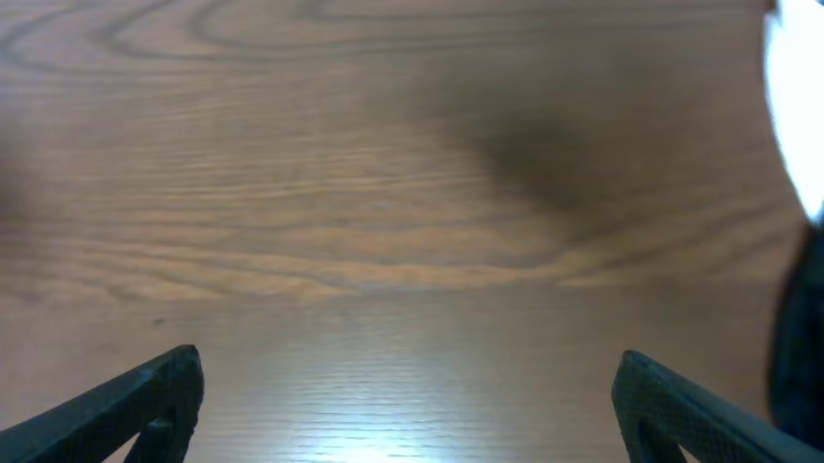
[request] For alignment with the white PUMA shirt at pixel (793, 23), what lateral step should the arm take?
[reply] Roughly 26.0 cm to the right.
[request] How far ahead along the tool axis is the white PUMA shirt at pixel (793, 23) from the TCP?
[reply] Around 24.5 cm to go.
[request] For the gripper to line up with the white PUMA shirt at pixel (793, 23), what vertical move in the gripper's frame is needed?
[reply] Around 8.1 cm up, I think.
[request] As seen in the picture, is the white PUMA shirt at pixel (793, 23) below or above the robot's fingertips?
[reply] In the picture, the white PUMA shirt at pixel (793, 23) is above the robot's fingertips.
